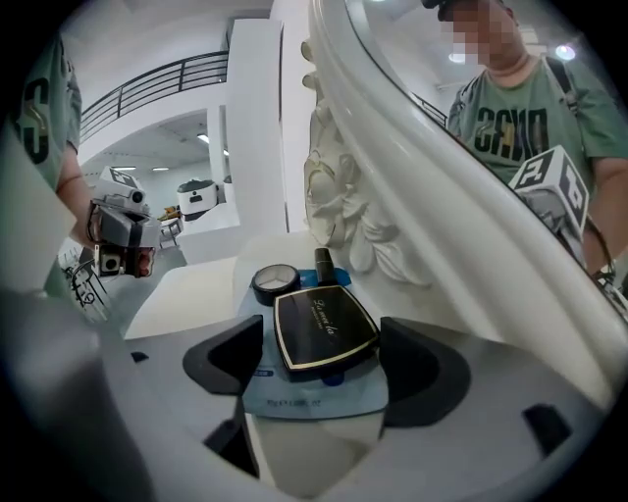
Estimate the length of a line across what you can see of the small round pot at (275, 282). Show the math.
Physical span ≈ 4.8 cm
Edge pixels: (255, 294), (295, 268)
Apparent span = √((295 - 255)² + (294 - 268)²) = 48 px
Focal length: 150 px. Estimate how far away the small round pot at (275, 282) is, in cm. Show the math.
Depth = focal length · physical span / apparent span = 150 · 4.8 / 48 = 15.0 cm
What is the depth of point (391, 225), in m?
0.092
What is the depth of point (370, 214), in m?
0.115
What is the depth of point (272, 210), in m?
0.739
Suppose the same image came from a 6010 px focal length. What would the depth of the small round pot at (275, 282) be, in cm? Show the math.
Depth = focal length · physical span / apparent span = 6010 · 4.8 / 48 = 601.0 cm
